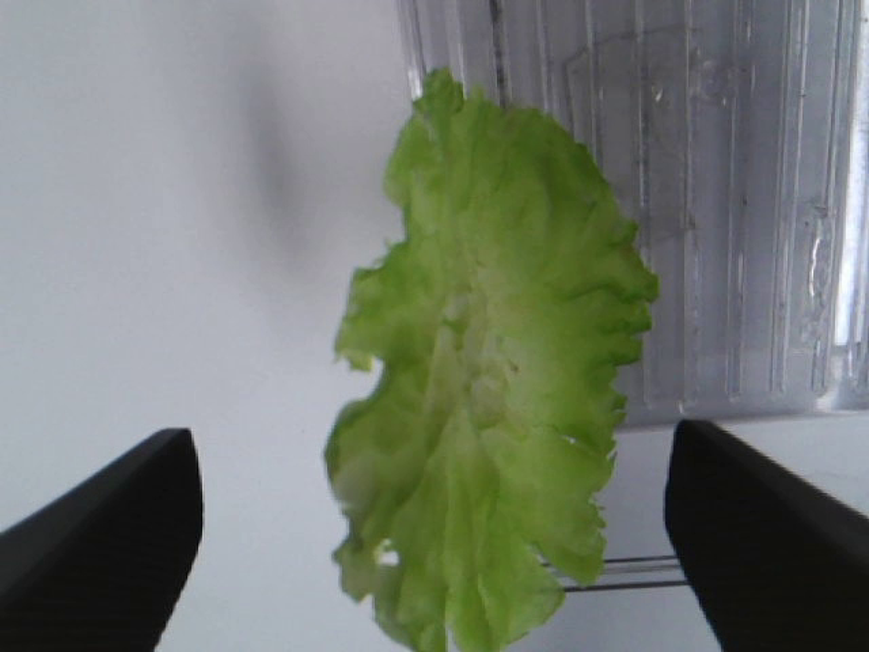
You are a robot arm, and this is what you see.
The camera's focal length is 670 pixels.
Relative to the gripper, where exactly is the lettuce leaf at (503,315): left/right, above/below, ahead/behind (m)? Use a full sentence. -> The hand-frame displacement from the fingertips to the lettuce leaf at (503,315) is 0.017 meters right, 0.015 meters up and 0.037 meters forward.
